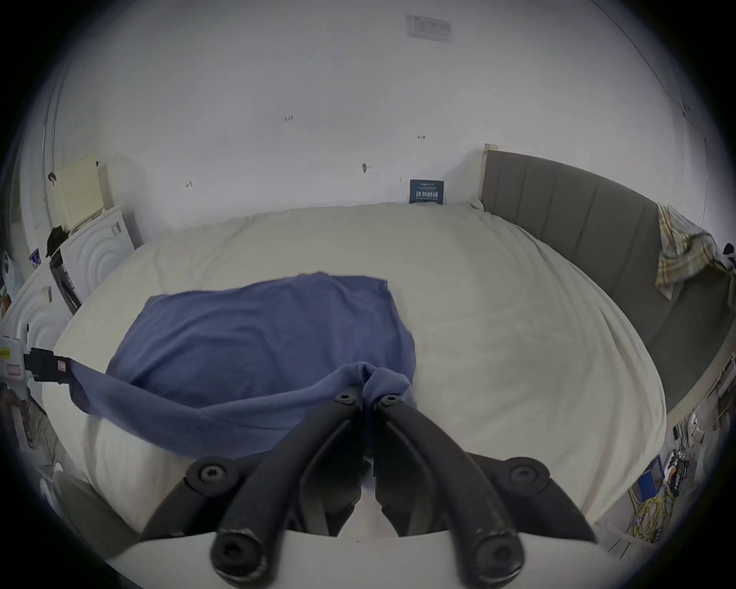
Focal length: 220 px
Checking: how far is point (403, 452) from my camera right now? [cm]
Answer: 6.3 cm
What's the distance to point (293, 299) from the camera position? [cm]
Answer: 38.1 cm
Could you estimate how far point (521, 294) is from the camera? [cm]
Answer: 38.5 cm
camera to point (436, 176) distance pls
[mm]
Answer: 953 mm
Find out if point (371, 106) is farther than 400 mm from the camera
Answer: Yep
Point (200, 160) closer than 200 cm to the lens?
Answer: Yep
